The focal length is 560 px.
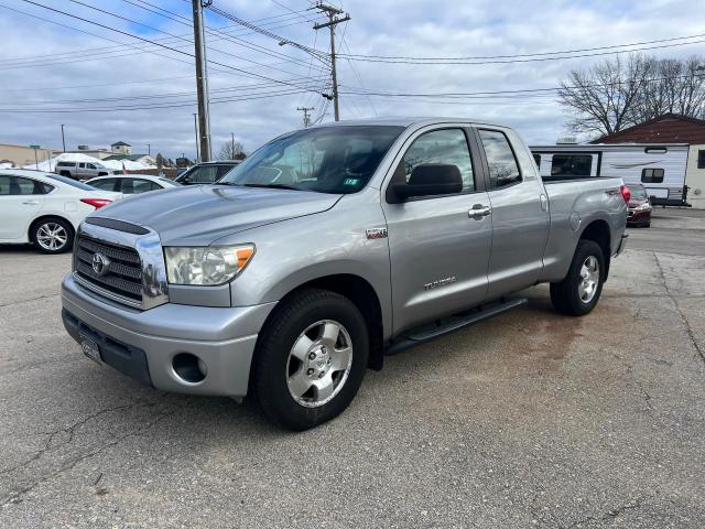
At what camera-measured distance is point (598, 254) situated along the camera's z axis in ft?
19.3

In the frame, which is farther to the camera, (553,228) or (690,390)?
(553,228)

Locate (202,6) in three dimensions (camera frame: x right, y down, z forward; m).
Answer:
(-4.99, -8.58, 18.70)

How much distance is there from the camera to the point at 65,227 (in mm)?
10078

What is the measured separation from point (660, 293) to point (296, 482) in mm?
6224

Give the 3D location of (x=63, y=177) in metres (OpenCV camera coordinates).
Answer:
(-5.43, -1.62, 10.57)

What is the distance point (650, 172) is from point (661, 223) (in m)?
3.84

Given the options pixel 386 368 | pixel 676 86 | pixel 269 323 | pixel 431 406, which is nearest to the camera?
pixel 269 323

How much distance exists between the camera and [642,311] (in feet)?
20.7

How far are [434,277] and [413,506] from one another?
1.66 meters

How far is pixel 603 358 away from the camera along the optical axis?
4668mm

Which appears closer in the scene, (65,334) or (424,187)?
(424,187)

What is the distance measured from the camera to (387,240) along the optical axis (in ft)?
11.6

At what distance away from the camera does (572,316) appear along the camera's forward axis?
5.93m

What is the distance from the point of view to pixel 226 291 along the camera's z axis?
2828mm

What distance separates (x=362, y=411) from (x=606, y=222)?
3731mm

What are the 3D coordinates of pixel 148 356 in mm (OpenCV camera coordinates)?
(-1038, 467, 2861)

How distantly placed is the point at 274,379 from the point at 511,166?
2.92 metres

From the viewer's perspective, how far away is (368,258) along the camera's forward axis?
3412 mm

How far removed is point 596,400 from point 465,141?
2123 millimetres

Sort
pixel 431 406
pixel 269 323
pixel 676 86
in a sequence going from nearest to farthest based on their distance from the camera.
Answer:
1. pixel 269 323
2. pixel 431 406
3. pixel 676 86

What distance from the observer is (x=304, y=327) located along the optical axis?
3.11 m

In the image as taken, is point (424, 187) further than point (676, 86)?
No
